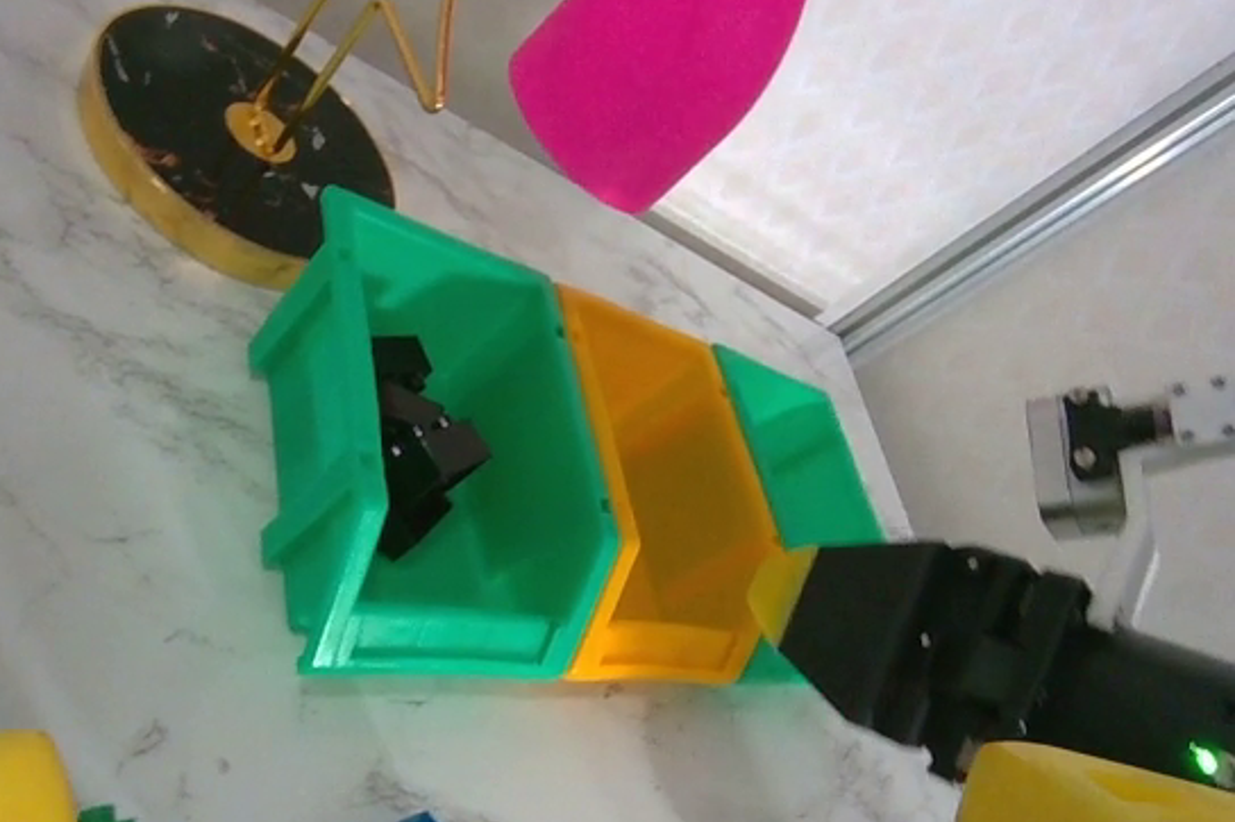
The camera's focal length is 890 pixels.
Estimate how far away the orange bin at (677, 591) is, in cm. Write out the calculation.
Physical span ≈ 18.2 cm
Edge pixels: (666, 328), (673, 678)
Apparent span = √((673 - 666)² + (678 - 328)²) = 350 px
Depth = focal length × physical span / apparent span = 890 × 18.2 / 350 = 46.3 cm
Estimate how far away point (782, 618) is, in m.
0.28
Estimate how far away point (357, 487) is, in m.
0.29
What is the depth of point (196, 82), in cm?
40.9
